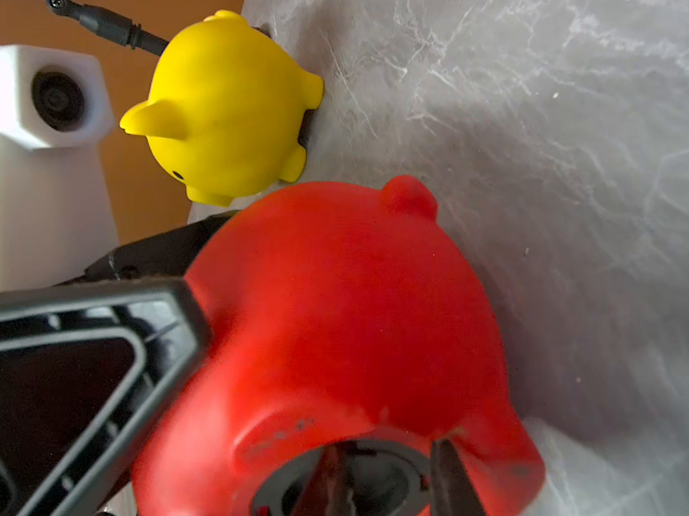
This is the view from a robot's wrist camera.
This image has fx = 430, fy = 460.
Input: How deep is the yellow piggy bank near (219, 118) relative to the fingertips, in the gripper's pointing direction? Measure in cm.
Output: 19.9 cm
Input: Lining up with the red piggy bank near (357, 348) — what's the left/right and up/down move for the gripper? Measure in cm.
Output: 0.7 cm to the left, then 2.6 cm up
Input: Find the gripper displacement, left-right and up-down in the camera view, that aligns it with the yellow piggy bank near (219, 118). Measure in cm.
Output: 10.5 cm to the left, then 2.0 cm up
